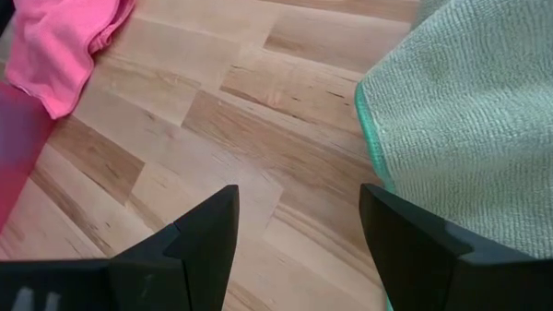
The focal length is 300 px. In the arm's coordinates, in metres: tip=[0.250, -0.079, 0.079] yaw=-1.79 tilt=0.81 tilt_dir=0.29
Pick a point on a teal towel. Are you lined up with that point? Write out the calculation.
Teal towel: pixel (460, 95)
Spot straight below the gripper: (357, 218)
Offset right in the image ≈ 0.062 m
Offset up in the image ≈ 0.053 m
Image right, in the arm's axes = (cos(yaw), sin(yaw)) = (cos(-1.79), sin(-1.79)) = (-0.217, -0.976)
Image up, in the arm's axes = (-sin(yaw), cos(yaw)) = (0.976, -0.217)
Move = offset right × image right + offset up × image up = 0.062 × (-0.217, -0.976) + 0.053 × (0.976, -0.217) = (0.038, -0.072) m
Goal = tip + move = (0.250, -0.079) + (0.038, -0.072) = (0.288, -0.151) m
Length of the move = √(0.038² + (-0.072)²) = 0.081 m
Lined up (within 0.02 m)? 0.081 ≥ 0.02, so no
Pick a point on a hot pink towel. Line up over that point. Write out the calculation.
Hot pink towel: pixel (69, 14)
Spot straight below the gripper: (357, 218)
Offset right in the image ≈ -0.312 m
Offset up in the image ≈ 0.245 m
Image right, in the arm's axes = (cos(yaw), sin(yaw)) = (cos(-1.79), sin(-1.79)) = (-0.217, -0.976)
Image up, in the arm's axes = (-sin(yaw), cos(yaw)) = (0.976, -0.217)
Move = offset right × image right + offset up × image up = -0.312 × (-0.217, -0.976) + 0.245 × (0.976, -0.217) = (0.307, 0.251) m
Goal = tip + move = (0.250, -0.079) + (0.307, 0.251) = (0.557, 0.172) m
Length of the move = √(0.307² + 0.251²) = 0.397 m
Lined up already (within 0.02 m)? 0.397 ≥ 0.02, so no
